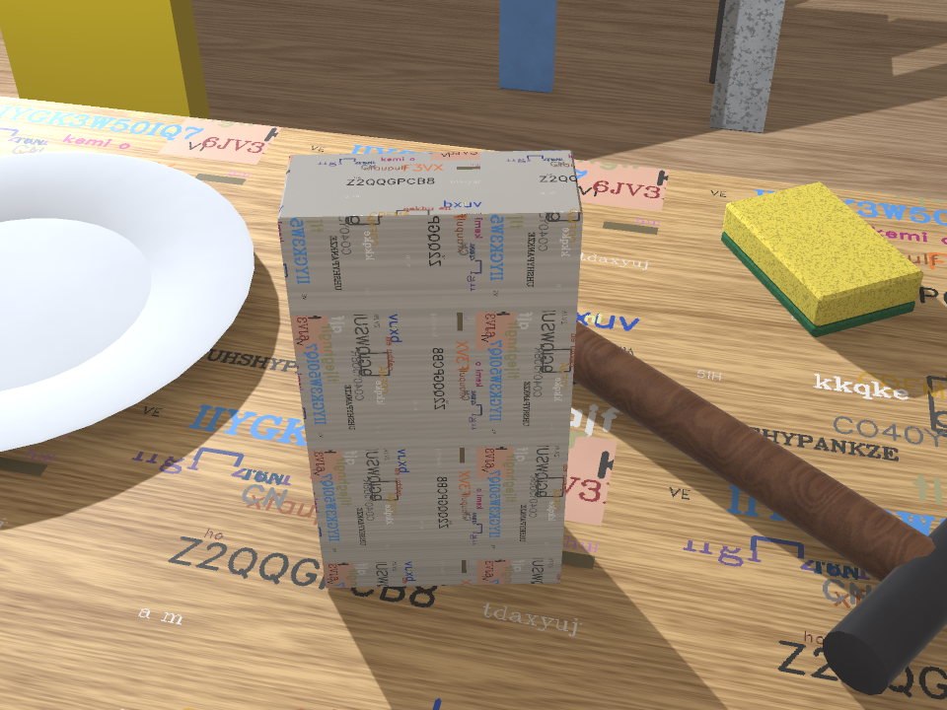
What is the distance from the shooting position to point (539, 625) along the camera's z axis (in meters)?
0.461

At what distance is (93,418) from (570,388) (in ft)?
0.765

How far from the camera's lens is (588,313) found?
609 mm

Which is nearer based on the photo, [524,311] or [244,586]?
[524,311]

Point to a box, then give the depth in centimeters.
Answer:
(435, 360), 40.1 centimeters

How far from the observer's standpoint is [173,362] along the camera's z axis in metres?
0.560

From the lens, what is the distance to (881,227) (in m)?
0.666

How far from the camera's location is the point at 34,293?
0.618 m

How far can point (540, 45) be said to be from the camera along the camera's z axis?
260.4cm

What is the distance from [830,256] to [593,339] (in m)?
0.139

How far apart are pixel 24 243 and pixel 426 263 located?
1.181ft

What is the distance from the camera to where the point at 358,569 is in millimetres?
468

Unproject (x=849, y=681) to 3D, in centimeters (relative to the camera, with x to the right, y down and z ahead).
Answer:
(13.6, 11.8, 43.8)

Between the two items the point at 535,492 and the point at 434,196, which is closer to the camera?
the point at 434,196

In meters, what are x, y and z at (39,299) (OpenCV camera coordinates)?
(-0.220, -0.028, 0.614)

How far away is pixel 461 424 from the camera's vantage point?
0.419 m

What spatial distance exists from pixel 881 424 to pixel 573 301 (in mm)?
225
